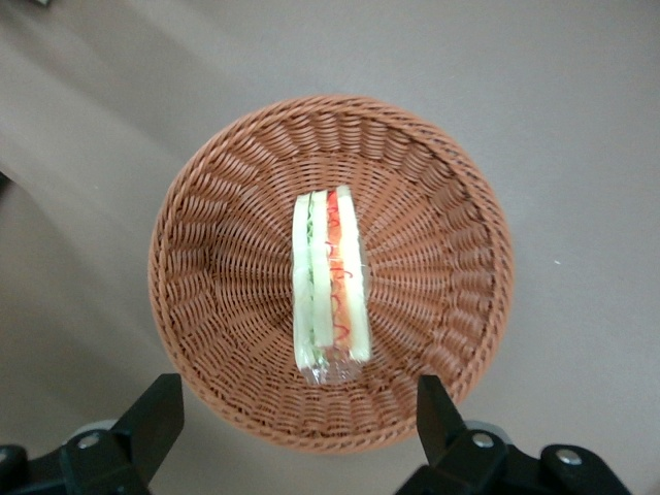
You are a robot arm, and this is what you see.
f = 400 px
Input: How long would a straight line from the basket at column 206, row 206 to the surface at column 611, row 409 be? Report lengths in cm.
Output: Approximately 42.4 cm.
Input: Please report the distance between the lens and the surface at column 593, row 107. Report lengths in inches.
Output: 13.8 in or so.
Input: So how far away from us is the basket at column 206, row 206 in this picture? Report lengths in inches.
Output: 13.3 in, roughly.
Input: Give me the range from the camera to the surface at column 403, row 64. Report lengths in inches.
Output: About 13.7 in.
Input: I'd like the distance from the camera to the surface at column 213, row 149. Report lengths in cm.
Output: Looks like 31.0 cm.
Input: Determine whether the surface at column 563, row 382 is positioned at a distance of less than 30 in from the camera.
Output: yep
